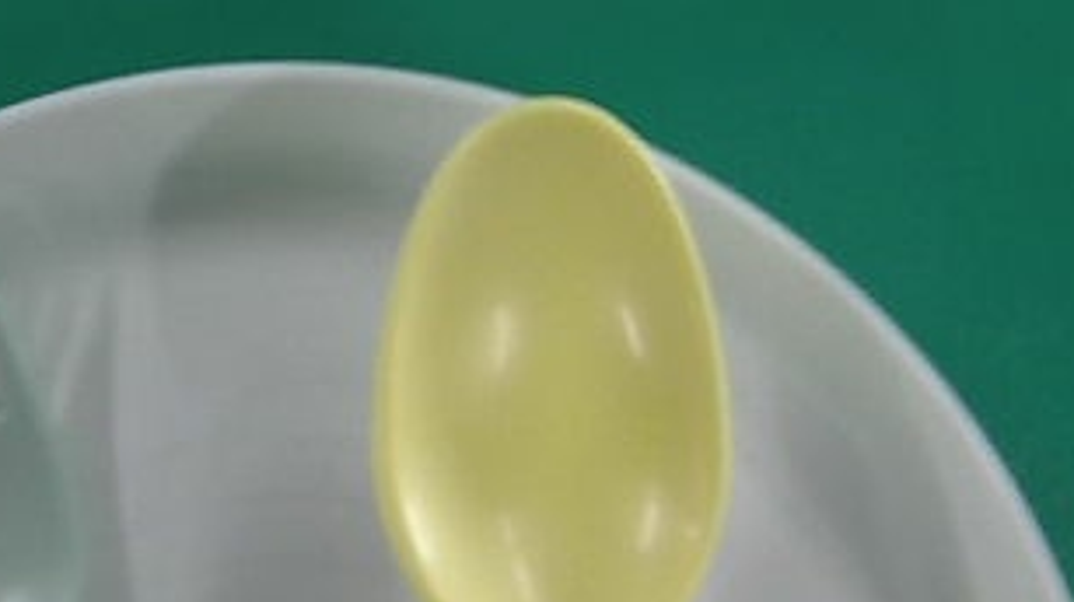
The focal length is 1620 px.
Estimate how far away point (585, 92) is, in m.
0.204
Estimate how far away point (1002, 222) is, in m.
0.203
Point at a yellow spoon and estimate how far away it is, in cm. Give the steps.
Pixel: (550, 386)
Opposite edges: (397, 549), (711, 549)
Apparent span = 711 - 397 = 314 px
Actual span ≈ 3.0 cm
Depth = focal length * actual span / apparent span = 1620 * 3.0 / 314 = 15.5 cm
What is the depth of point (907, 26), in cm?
20.4
